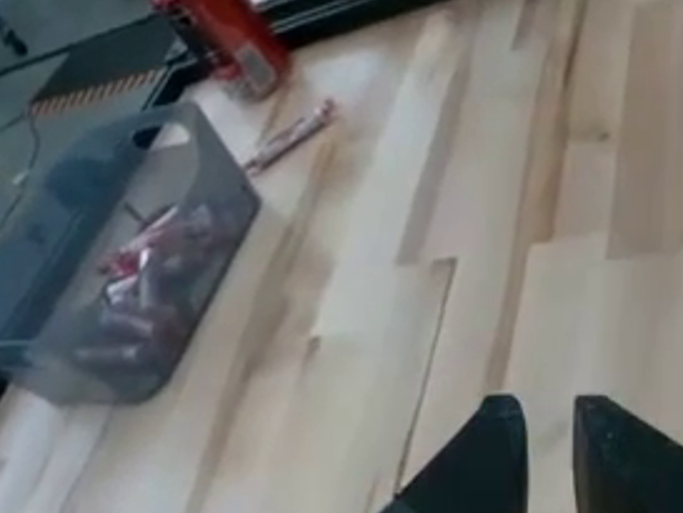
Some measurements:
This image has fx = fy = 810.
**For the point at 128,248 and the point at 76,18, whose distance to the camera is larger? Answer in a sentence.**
Between the point at 76,18 and the point at 128,248, the one that lies farther from the camera is the point at 76,18.

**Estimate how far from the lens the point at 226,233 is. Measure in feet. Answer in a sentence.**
Along the camera's viewing axis, the point at 226,233 is 1.9 feet out.

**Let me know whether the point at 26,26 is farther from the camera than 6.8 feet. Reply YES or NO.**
YES

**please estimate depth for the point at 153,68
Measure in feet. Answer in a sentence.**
The point at 153,68 appears at a camera distance of 11.5 feet.

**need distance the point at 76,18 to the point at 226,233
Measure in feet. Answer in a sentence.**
The segment joining the point at 76,18 and the point at 226,233 has a length of 14.1 feet.

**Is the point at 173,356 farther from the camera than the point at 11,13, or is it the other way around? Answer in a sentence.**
Of the point at 173,356 and the point at 11,13, the more remote from the camera is the point at 11,13.

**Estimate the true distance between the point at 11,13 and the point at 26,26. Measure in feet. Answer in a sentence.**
The point at 26,26 lies at a distance from the point at 11,13 of about 1.5 feet.

